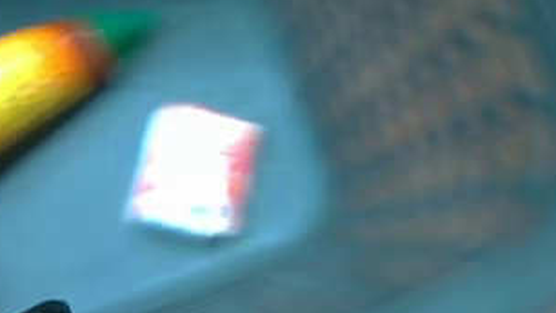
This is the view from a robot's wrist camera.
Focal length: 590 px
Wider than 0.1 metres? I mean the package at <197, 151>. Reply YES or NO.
NO.
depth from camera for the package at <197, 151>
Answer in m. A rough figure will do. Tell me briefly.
Roughly 0.38 metres.
